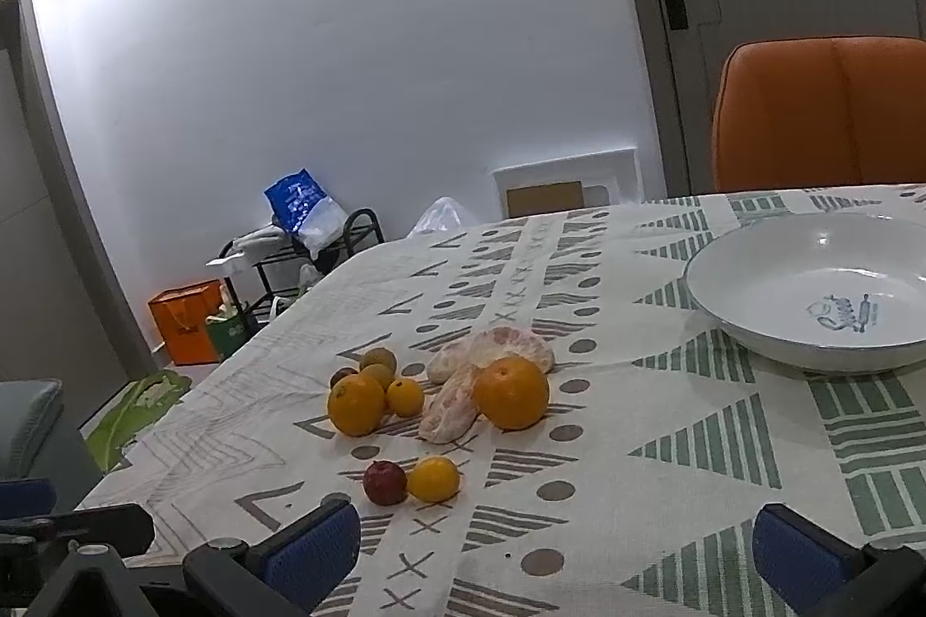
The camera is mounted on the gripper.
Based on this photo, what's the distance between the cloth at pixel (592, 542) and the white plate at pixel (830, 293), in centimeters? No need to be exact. About 26cm apart.
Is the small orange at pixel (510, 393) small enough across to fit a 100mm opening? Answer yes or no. yes
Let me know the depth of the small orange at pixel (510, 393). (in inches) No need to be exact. Its depth is about 13in.
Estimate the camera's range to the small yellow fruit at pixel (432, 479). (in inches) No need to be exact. About 12in from the camera.
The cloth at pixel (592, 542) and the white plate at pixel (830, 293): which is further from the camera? The white plate lies farther out.
